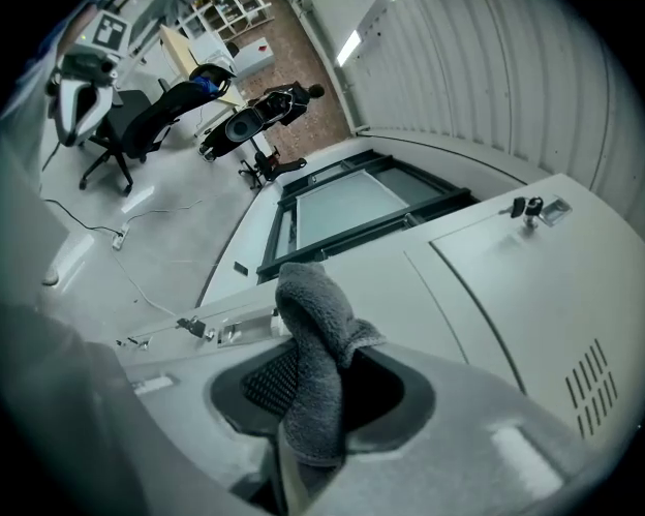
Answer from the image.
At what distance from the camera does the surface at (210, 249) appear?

Around 1.41 metres.

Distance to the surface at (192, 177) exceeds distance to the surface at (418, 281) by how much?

Around 1.28 metres.

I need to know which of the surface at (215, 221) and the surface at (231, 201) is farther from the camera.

The surface at (231, 201).

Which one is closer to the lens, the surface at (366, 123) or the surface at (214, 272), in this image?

The surface at (214, 272).

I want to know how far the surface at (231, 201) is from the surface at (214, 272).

Around 1.19 metres.

